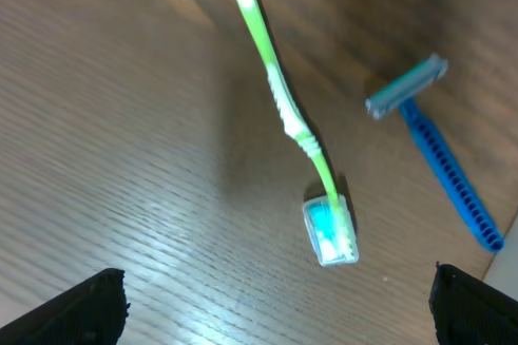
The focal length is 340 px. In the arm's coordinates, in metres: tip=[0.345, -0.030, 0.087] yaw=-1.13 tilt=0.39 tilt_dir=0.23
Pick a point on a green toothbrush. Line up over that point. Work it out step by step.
Green toothbrush: at (326, 212)
Spot straight below the gripper: (254, 212)
Error right in the picture ≈ 0.038 m
Error up in the picture ≈ 0.002 m
Picture right, in the arm's axes = (cos(yaw), sin(yaw)) = (cos(-1.13), sin(-1.13)) = (0.427, -0.904)
Picture up, in the arm's axes = (-sin(yaw), cos(yaw)) = (0.904, 0.427)
Move = error right · picture right + error up · picture up = 0.038 · (0.427, -0.904) + 0.002 · (0.904, 0.427) = (0.018, -0.033) m
New position = tip + move = (0.345, -0.030) + (0.018, -0.033) = (0.363, -0.063) m
Distance to move = √(0.018² + (-0.033)²) = 0.038 m
Lined up to begin with (within 0.02 m)? 0.038 ≥ 0.02, so no
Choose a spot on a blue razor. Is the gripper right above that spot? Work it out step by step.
Blue razor: at (394, 96)
Spot straight below the gripper: (254, 212)
Error right in the picture ≈ 0.068 m
Error up in the picture ≈ 0.063 m
Picture right, in the arm's axes = (cos(yaw), sin(yaw)) = (cos(-1.13), sin(-1.13)) = (0.427, -0.904)
Picture up, in the arm's axes = (-sin(yaw), cos(yaw)) = (0.904, 0.427)
Move = error right · picture right + error up · picture up = 0.068 · (0.427, -0.904) + 0.063 · (0.904, 0.427) = (0.086, -0.035) m
New position = tip + move = (0.345, -0.030) + (0.086, -0.035) = (0.431, -0.065) m
Distance to move = √(0.086² + (-0.035)²) = 0.093 m
Lined up (within 0.02 m)? 0.093 ≥ 0.02, so no
